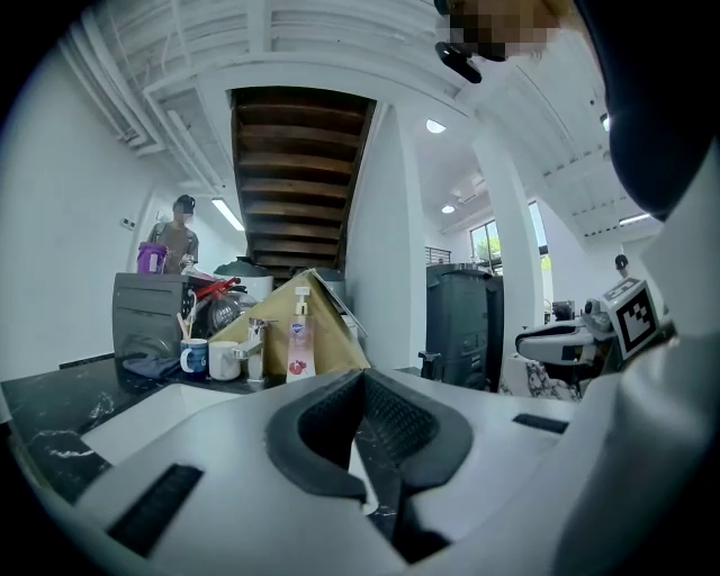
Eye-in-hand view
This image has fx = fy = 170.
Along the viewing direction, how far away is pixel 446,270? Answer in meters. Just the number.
0.956
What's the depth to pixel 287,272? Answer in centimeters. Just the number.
231.3
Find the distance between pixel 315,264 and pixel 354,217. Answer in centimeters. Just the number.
86.2
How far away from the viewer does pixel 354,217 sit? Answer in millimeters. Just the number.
2169
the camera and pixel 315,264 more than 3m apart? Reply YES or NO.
NO
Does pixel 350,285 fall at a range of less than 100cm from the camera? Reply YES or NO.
NO
